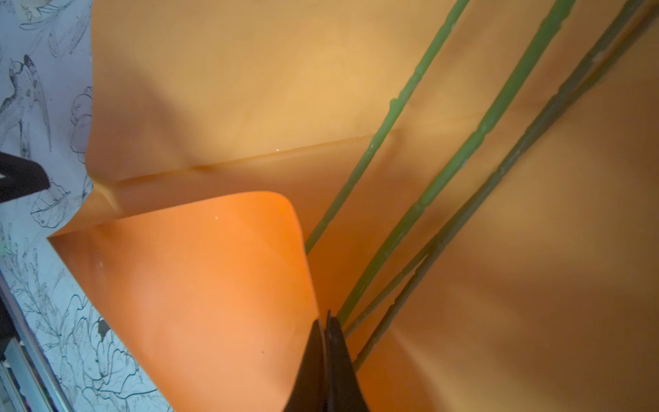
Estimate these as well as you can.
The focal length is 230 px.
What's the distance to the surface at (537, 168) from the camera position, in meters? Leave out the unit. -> 0.106
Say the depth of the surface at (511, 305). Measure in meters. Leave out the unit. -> 0.107
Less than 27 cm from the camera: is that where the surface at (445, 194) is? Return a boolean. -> true
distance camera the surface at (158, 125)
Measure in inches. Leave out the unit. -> 6.9
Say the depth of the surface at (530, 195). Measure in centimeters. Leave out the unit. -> 10.7
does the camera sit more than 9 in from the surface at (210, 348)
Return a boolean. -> false
